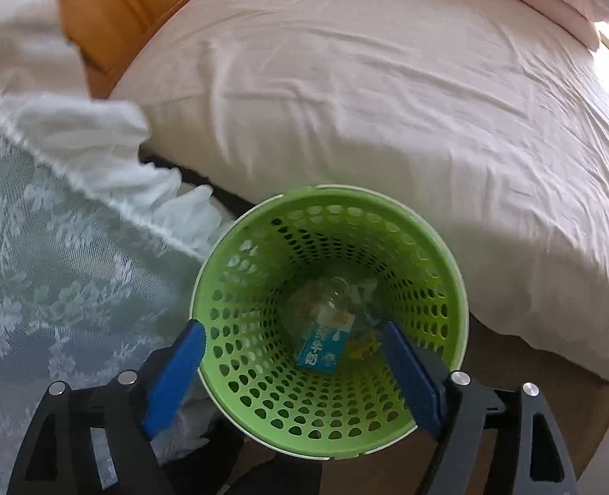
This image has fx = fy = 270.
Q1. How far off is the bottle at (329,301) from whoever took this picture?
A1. 44.5 centimeters

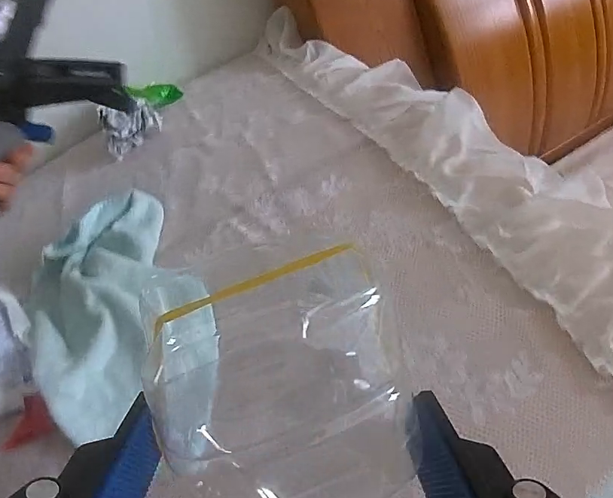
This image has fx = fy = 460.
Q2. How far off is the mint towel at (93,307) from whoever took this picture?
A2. 27.3 centimeters

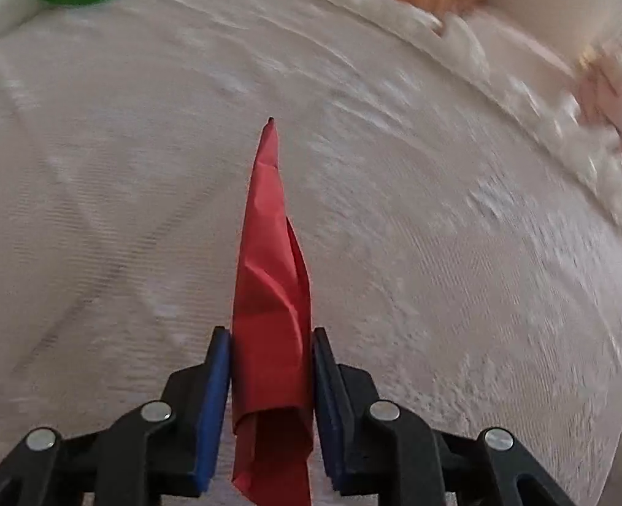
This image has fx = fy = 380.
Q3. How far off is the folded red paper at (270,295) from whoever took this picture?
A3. 11.9 centimeters

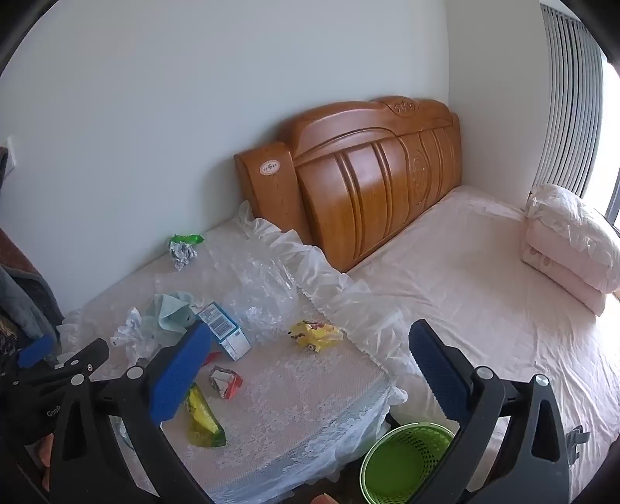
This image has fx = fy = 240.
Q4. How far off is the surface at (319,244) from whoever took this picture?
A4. 74.8 centimeters

